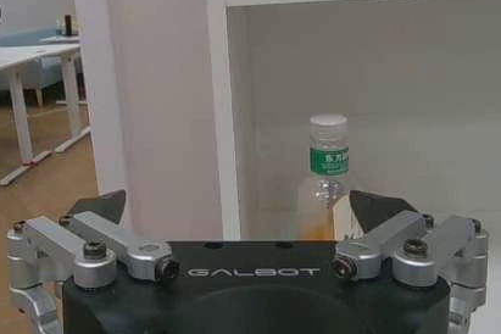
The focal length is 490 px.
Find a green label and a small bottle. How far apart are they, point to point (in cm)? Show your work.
Green label: at (329, 162), depth ≈ 50.5 cm
Small bottle: at (324, 191), depth ≈ 50.9 cm
Offset in the image plane ≈ 3.1 cm
Depth offset = 50.9 − 50.5 = 0.4 cm
Total distance = √(offset in the image plane² + depth offset²) = √(3.1² + 0.4²) = 3.1 cm
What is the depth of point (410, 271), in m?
0.129
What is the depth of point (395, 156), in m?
0.718
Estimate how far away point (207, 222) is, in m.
0.802
